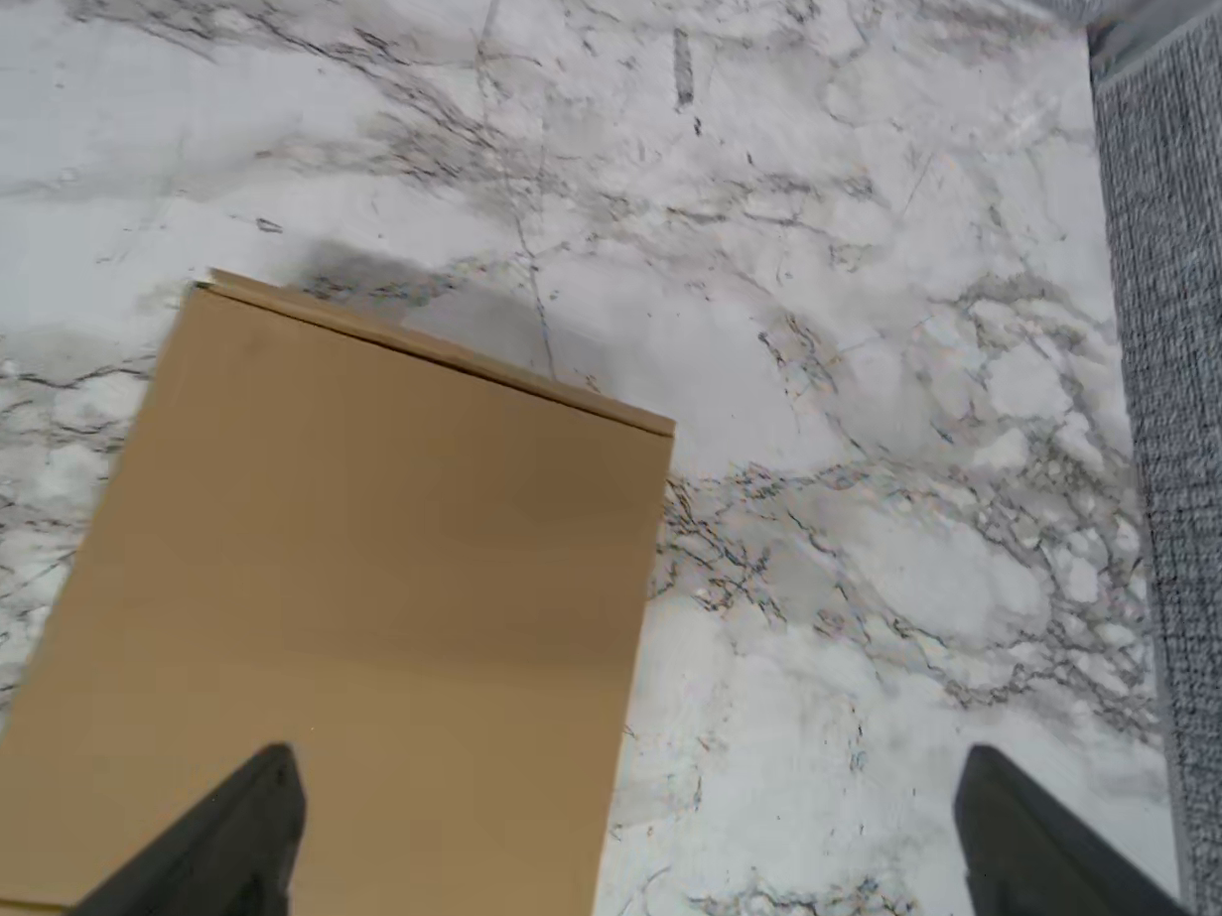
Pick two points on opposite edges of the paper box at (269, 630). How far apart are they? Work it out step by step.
True size ≈ 15.3 cm
Edges: (60, 594), (630, 694)
Size in the image = √((630 − 60)² + (694 − 594)²) = 579 px
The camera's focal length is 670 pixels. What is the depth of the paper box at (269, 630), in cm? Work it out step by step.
Distance from the camera = focal length × true size ÷ size in the image = 670 × 15.3 ÷ 579 = 17.7 cm
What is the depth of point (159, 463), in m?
0.181
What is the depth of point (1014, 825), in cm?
8.3
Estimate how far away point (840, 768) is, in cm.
27.6
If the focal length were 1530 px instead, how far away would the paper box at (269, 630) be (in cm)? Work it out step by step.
Distance from the camera = focal length × true size ÷ size in the image = 1530 × 15.3 ÷ 579 = 40.4 cm
